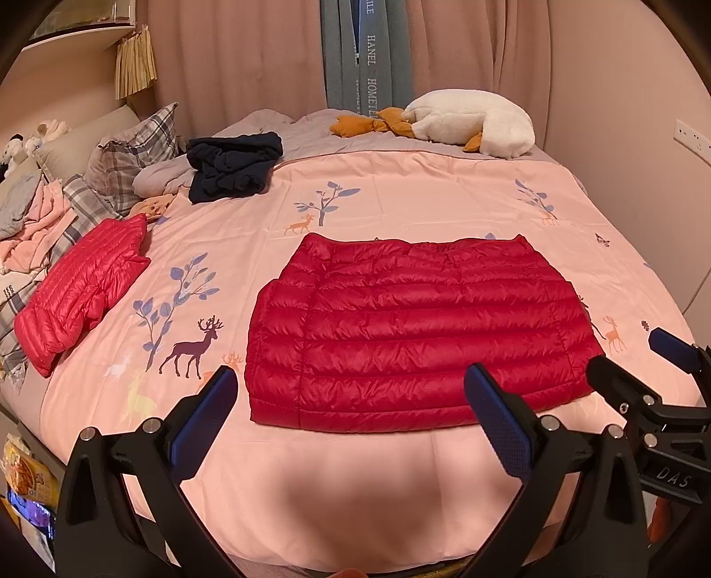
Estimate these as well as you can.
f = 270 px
**Question:** Estimate the distance that separates the red puffer jacket at (418, 329) and the spot at pixel (538, 230).
**Answer:** 18.5 inches

**Question:** distance from camera to the bed at (356, 498)?
**Answer:** 8.0 inches

**Question:** How far is the spot at pixel (293, 161) beyond the spot at pixel (547, 330) as seen from the camera?
**Answer:** 18.7 inches

**Question:** I'd like to know the distance between the spot at pixel (359, 53) and the bed at (356, 498).
**Answer:** 62.8 inches

**Question:** Tell me the distance from the viewpoint to the red puffer jacket at (418, 329).
**Answer:** 10.1 inches

**Question:** Compare the depth of the spot at pixel (538, 230) and the spot at pixel (389, 345); which is closer to the camera?
**Answer:** The spot at pixel (389, 345)

**Question:** What's the camera's distance to the spot at pixel (359, 53)?
**Answer:** 39.3 inches

